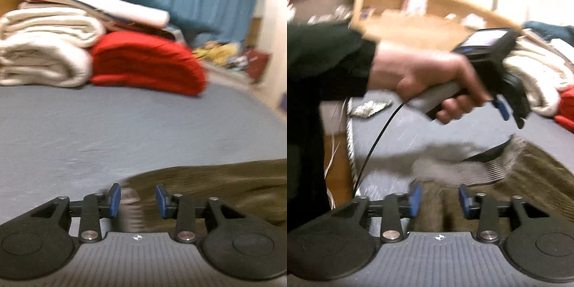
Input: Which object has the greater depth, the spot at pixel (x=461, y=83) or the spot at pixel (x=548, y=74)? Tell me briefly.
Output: The spot at pixel (x=548, y=74) sits farther back.
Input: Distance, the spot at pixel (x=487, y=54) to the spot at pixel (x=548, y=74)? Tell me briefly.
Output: I get 91.9 cm.
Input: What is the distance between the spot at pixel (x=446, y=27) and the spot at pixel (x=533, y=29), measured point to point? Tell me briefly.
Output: Straight line: 75.2 cm.
